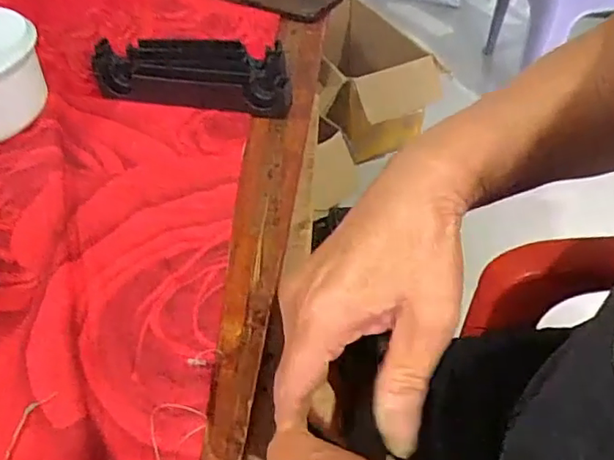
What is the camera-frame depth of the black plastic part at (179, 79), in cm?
56.9
